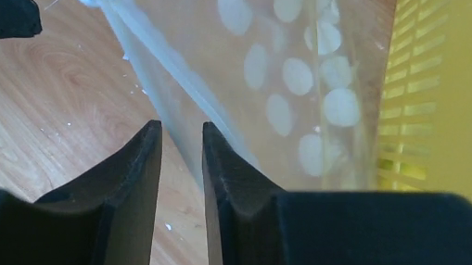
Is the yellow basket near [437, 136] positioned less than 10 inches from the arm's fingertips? yes
